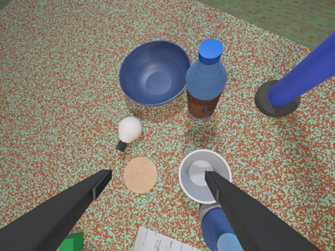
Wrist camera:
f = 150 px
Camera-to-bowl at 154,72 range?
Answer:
It's roughly 424 mm from the lens.
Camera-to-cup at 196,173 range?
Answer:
It's roughly 334 mm from the lens.
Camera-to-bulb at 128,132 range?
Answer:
It's roughly 334 mm from the lens.
